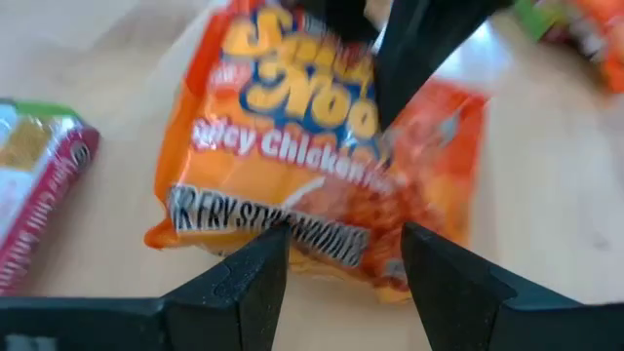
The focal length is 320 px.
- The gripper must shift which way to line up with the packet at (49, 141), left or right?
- left
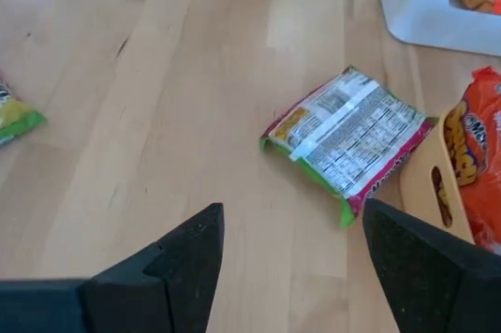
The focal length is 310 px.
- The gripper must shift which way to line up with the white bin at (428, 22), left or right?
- right
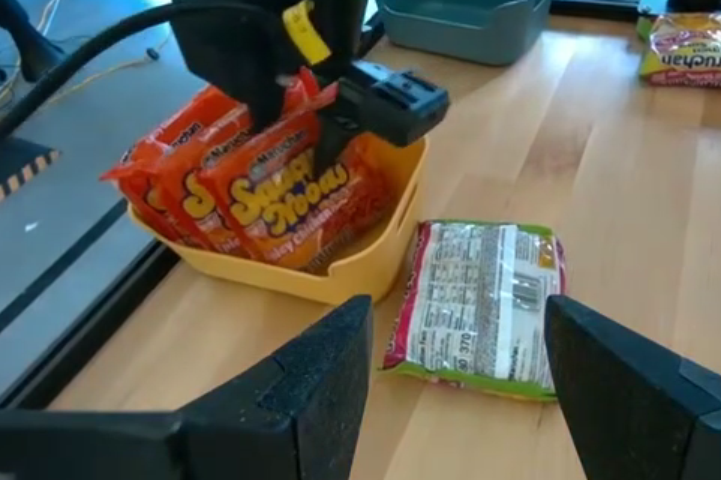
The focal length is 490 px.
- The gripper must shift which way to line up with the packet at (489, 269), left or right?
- right
